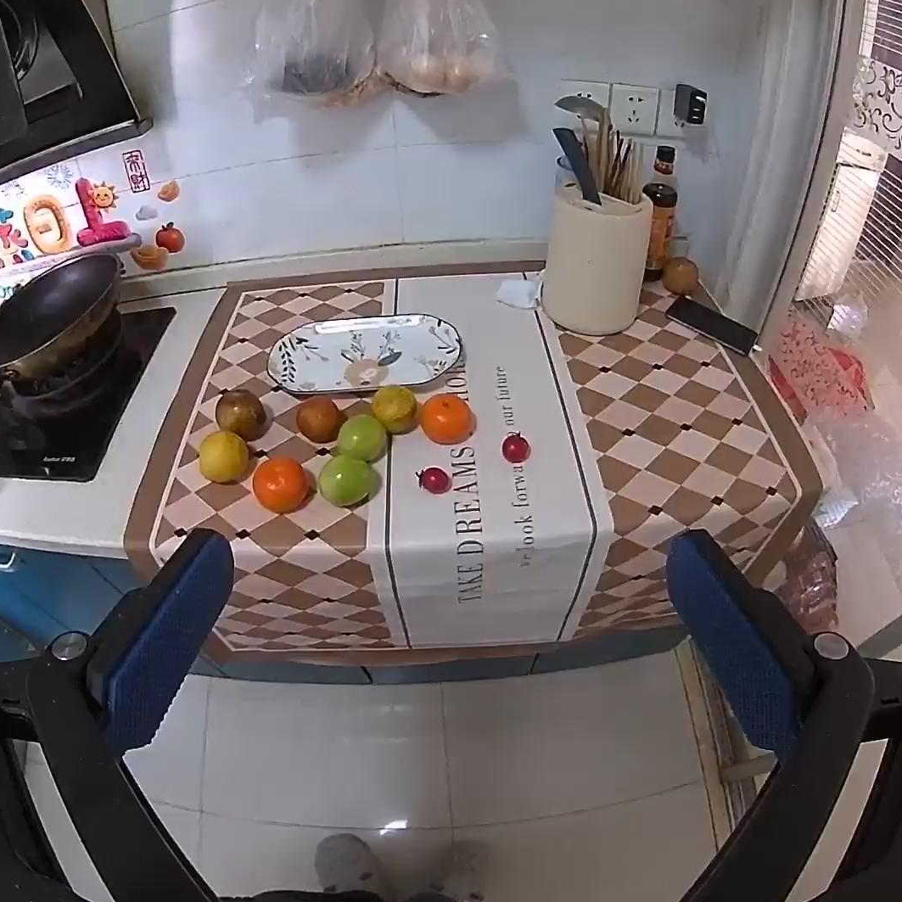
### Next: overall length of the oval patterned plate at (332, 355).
11.0 inches

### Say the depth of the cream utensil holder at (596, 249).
26.9 inches

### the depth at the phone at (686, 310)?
31.9 inches

